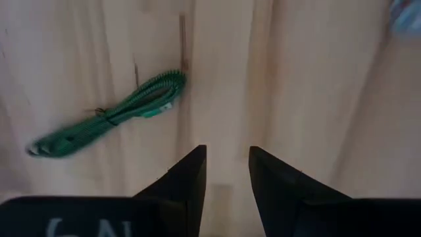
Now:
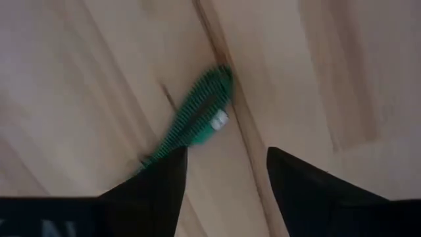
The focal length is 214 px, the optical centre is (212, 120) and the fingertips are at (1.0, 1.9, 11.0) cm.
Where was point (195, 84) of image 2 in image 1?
[160, 75]
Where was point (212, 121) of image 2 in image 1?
[160, 107]
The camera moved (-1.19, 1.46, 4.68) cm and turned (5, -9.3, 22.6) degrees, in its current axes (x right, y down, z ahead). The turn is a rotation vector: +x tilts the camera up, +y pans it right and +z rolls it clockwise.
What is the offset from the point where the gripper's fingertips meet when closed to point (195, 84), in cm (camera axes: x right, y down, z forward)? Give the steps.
Same point in image 1: (160, 75)
Lens distortion: small
Corrected for the turn = (160, 75) rotated by (-5, 9.3, -22.6) degrees = (186, 111)
Parallax in y = 111 − 84 = 27 px
Pixels from centre = 111 − 120 = -9 px
Depth = (focal length × move down − pixels from centre × move ahead) / parallax = (214 × 1.46 − (-9) × 4.68) / 27 = (312.44 − (-42.12)) / 27 = 354.56 / 27 = 13.1 cm
Right of the camera = (x − centre x) × depth / focal length = (195 − 212) × 13.1 / 214 = -1.0 cm
Down from the camera = (y − centre y) × depth / focal length = (84 − 120) × 13.1 / 214 = -2.2 cm
Offset = (right, down, depth) − fingertips = (-1.0, -2.2, 13.1) − (1.0, 1.9, 11.0) = (-2.0, -4.1, 2.1) cm
Would closing now pinch that exact spot? no
